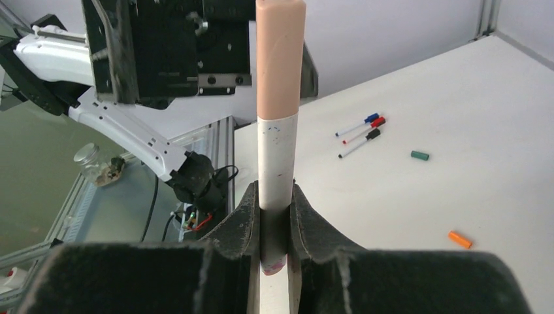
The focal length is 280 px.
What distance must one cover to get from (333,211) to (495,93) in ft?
1.35

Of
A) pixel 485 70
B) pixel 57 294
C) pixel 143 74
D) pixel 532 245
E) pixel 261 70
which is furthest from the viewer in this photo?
pixel 485 70

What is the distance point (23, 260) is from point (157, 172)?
1.793 ft

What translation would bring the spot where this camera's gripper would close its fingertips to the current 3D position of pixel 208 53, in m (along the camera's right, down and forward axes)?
(-0.048, -0.089, 0.046)

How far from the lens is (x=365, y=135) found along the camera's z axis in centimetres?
61.8

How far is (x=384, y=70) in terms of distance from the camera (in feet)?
2.62

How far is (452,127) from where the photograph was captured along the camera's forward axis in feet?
1.81

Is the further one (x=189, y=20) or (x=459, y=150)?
(x=459, y=150)

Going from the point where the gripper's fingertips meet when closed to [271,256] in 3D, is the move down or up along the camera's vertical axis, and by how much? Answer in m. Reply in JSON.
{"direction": "down", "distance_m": 0.023}

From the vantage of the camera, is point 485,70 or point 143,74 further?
point 485,70

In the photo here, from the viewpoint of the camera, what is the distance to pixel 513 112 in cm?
52.5

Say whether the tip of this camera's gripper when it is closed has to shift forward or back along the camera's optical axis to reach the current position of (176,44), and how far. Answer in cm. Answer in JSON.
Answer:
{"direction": "forward", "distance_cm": 3.0}

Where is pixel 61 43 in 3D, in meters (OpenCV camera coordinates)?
(-0.274, -0.143, 0.350)

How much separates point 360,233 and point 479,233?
0.571 ft

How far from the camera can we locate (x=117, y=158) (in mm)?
868

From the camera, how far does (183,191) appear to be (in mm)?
537

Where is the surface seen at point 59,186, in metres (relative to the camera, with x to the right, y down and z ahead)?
(-1.152, 0.155, 1.458)

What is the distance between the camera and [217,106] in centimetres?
83.0

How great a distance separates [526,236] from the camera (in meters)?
0.39

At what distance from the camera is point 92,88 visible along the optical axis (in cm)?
45.7

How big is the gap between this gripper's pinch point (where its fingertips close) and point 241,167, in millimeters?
553

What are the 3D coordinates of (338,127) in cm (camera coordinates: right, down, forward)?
(14.0, -7.0, 66.5)

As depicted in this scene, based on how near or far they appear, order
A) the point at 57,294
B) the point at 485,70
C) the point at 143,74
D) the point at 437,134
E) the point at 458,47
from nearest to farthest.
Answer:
the point at 57,294, the point at 143,74, the point at 437,134, the point at 485,70, the point at 458,47

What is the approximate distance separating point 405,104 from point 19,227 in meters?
1.98

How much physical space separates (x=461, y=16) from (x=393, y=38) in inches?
6.89

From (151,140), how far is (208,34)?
0.36 meters

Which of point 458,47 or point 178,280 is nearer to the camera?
point 178,280
